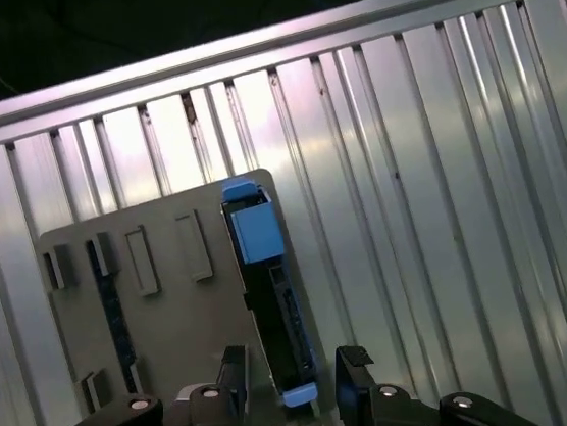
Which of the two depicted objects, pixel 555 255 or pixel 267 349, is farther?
pixel 555 255

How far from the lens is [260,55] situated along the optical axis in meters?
0.36

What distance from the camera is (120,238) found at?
0.34 meters

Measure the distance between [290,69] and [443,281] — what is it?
234 mm

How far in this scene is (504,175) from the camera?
0.38 meters

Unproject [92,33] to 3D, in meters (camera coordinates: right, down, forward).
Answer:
(-0.564, -0.530, 1.155)

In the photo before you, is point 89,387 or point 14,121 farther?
point 14,121

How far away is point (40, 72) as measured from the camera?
1.15m

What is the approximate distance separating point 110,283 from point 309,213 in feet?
0.59

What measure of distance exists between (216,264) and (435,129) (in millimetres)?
231

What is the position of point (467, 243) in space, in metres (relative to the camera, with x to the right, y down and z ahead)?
(0.166, 0.028, 0.372)

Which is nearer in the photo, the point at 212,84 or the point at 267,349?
the point at 267,349

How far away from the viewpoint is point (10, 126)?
34.2 cm

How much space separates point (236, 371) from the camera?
13.6 cm

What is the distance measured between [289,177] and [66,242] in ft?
0.65

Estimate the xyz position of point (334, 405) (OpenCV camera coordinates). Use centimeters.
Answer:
(4.5, 16.8, 35.8)

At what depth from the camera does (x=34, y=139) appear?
34.3 cm

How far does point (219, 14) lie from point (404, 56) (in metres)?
0.96

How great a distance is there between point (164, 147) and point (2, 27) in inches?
46.33

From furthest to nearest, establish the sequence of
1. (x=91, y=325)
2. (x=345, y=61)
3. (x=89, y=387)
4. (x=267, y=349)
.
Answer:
(x=345, y=61)
(x=91, y=325)
(x=89, y=387)
(x=267, y=349)

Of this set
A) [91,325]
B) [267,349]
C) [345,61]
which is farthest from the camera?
[345,61]

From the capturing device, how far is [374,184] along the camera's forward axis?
1.211 ft

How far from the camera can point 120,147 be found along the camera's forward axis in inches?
13.77
